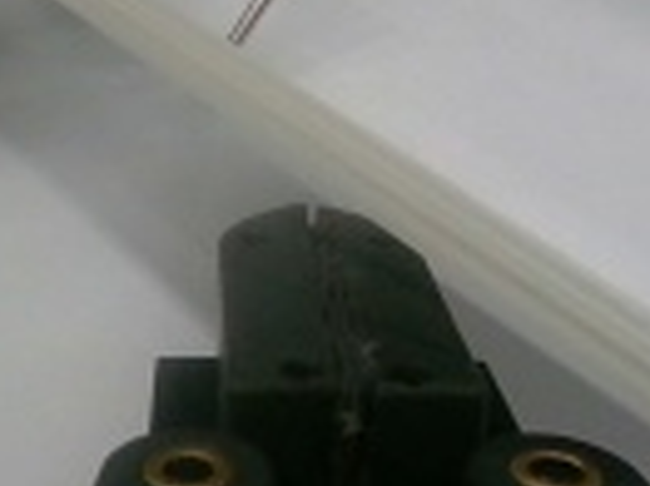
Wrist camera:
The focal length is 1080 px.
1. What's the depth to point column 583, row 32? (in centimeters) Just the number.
41.5
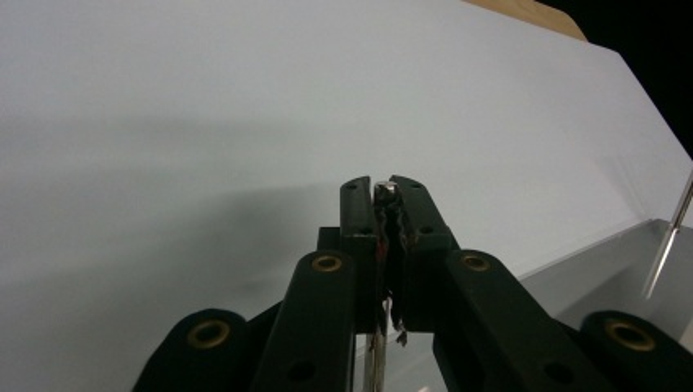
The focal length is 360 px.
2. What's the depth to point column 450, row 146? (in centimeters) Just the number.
20.1
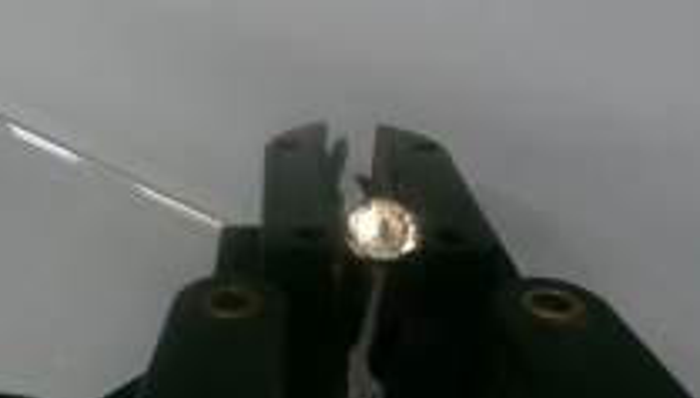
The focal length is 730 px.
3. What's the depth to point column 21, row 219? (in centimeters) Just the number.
13.5
